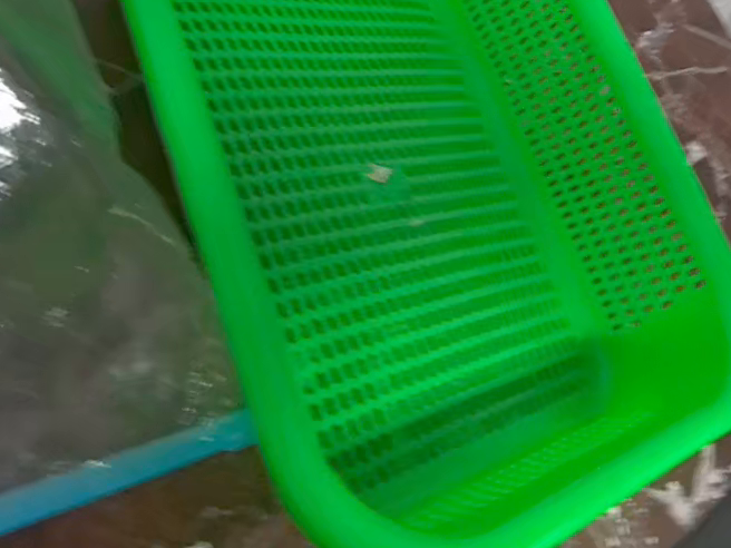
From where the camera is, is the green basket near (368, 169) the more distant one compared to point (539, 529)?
yes

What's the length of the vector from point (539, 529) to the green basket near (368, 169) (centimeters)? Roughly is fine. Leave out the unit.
22

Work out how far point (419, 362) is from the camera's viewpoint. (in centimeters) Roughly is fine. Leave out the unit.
39

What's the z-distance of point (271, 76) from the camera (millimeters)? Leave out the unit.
431

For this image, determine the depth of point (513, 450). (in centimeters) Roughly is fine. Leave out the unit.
39

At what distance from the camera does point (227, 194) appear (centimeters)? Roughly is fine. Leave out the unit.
28

